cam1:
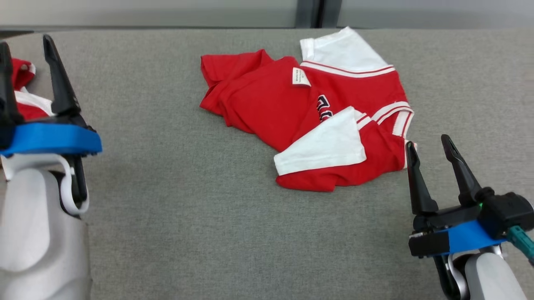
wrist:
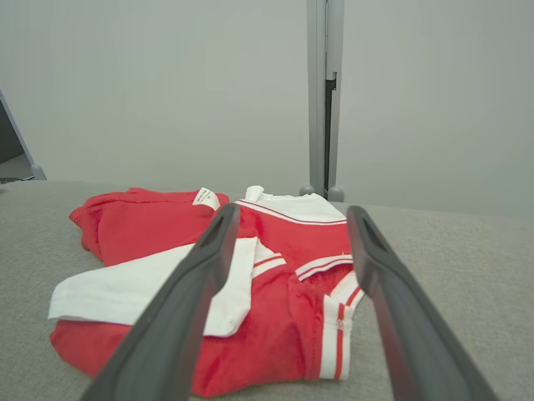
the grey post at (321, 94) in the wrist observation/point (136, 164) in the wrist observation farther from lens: point (136, 164) in the wrist observation
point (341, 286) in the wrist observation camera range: 21.4 cm
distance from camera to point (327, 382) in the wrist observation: 15.9 cm
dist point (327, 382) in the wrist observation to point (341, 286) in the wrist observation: 7.1 cm
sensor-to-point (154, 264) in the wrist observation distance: 20.2 cm
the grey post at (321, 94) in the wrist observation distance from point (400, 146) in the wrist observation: 19.9 cm
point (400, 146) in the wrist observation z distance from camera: 54.3 cm
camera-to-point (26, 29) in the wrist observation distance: 72.2 cm
